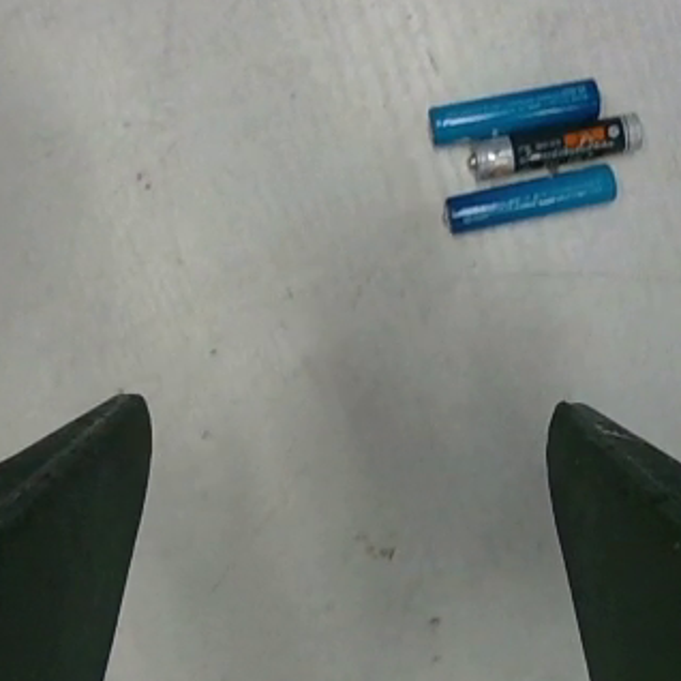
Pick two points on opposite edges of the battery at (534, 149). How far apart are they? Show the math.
Physical size ~ 4.4 cm
Edge pixels: (467, 162), (640, 131)
Size in the image = sqrt((640 - 467)**2 + (162 - 131)**2) = 176 px
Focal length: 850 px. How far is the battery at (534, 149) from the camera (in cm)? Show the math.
Depth = focal length * physical size / size in the image = 850 * 4.4 / 176 = 21.3 cm
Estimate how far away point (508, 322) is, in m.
0.226
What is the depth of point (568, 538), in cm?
13.5
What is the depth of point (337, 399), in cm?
23.0
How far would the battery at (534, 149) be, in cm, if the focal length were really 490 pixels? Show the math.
Depth = focal length * physical size / size in the image = 490 * 4.4 / 176 = 12.2 cm
